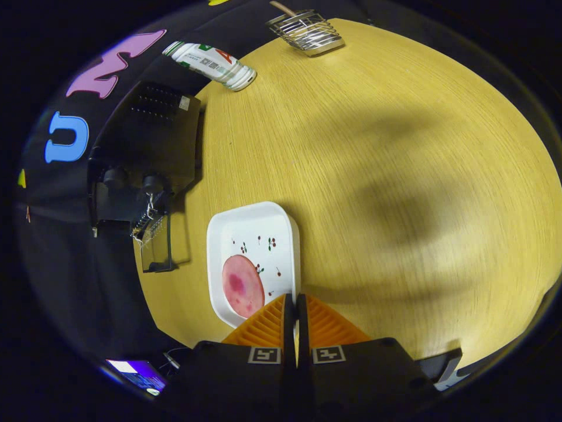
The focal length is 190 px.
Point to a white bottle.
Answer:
(211, 61)

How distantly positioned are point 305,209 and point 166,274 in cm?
37.0

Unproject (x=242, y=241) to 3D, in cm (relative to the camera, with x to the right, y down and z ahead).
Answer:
(-4.5, 3.9, 21.3)

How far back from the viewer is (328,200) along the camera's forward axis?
17.2 centimetres

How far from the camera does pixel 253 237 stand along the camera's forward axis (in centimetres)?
20.3

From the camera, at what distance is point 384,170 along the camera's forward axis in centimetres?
14.6

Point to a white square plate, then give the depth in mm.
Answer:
[263, 234], 194 mm

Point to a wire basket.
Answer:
(305,29)

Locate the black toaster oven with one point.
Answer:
[152,140]

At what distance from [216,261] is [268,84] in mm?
315

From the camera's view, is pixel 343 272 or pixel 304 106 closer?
pixel 343 272

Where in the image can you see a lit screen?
[137,373]

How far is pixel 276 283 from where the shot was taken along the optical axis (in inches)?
6.79

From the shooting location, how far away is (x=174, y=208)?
343 mm

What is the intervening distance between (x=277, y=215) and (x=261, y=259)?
2.15 inches

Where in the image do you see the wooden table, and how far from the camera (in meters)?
(386, 176), 0.145 meters

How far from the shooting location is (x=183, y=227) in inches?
12.29

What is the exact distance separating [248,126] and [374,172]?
0.194m

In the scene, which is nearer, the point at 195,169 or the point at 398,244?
the point at 398,244

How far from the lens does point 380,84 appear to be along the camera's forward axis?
0.495 ft

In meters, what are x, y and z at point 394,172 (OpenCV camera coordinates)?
(0.096, -0.039, 0.141)

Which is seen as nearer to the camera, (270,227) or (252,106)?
(270,227)

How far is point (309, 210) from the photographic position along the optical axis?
0.181m
